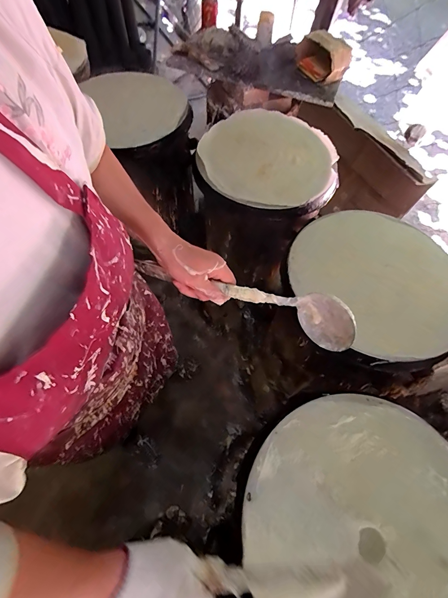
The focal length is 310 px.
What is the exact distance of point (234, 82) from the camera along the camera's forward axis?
1.05m

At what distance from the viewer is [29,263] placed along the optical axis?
0.23 meters

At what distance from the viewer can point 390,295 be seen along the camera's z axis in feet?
2.19

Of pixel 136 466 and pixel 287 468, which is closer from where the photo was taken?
pixel 287 468

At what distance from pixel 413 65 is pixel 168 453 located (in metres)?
2.87

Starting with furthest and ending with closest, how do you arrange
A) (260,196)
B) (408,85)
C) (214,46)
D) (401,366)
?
(408,85), (214,46), (260,196), (401,366)

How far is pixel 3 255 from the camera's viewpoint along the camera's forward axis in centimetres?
20.4

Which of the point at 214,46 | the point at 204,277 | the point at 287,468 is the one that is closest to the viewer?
the point at 204,277

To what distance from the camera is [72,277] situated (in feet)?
0.88

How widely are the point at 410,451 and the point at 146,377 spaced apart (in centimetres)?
53.4

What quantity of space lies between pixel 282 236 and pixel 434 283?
1.402 feet

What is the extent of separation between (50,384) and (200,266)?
0.23 metres

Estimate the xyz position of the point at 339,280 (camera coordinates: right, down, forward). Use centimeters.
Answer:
(25.8, -4.2, 68.7)

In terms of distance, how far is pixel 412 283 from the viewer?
0.68m

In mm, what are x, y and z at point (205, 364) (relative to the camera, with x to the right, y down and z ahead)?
(-82, 296, 1387)

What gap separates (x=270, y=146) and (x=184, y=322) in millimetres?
873

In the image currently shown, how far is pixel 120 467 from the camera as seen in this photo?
4.050 ft

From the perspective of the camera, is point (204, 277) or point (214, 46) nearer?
point (204, 277)

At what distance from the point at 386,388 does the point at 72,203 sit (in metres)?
0.68

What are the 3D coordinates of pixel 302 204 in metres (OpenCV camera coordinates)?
(0.202, -0.243, 0.797)

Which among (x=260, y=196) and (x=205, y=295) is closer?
(x=205, y=295)

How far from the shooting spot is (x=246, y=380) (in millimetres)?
1366

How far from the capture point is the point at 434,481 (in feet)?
1.65
